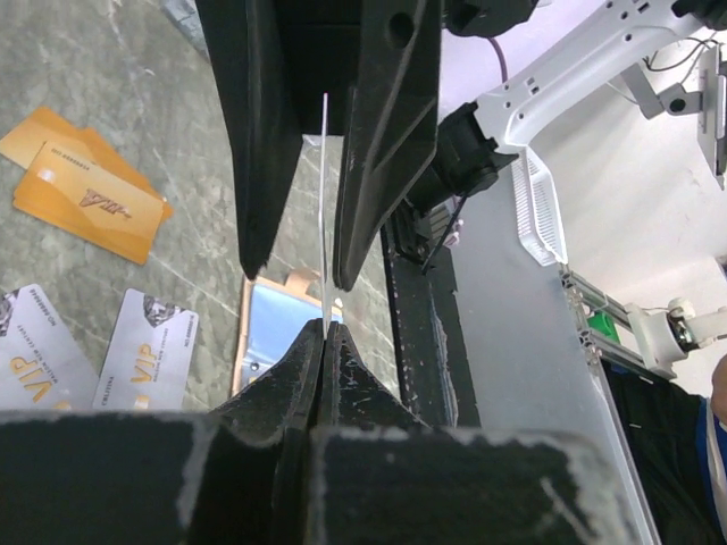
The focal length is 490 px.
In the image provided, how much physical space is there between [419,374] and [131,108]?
0.364 metres

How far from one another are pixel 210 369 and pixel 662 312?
1.054 metres

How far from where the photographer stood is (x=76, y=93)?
0.358 metres

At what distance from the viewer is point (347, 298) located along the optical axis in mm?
483

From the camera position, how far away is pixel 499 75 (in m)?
0.840

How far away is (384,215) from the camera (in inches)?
6.86

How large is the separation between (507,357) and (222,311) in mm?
432

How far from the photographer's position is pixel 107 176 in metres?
0.346

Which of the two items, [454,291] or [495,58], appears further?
[495,58]

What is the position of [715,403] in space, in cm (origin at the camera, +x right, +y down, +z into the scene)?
(72.4, 27.0, 101.8)

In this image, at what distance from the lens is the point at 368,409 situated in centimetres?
8.2

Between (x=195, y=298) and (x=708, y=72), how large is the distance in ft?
2.609

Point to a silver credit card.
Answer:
(324, 193)

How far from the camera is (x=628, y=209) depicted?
1742 mm

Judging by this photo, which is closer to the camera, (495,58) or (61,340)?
(61,340)

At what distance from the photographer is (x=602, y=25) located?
434mm

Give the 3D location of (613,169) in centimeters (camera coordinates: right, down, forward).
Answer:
(75.5, -31.0, 149.4)

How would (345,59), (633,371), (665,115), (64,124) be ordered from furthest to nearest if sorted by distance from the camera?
(665,115) > (633,371) > (64,124) > (345,59)
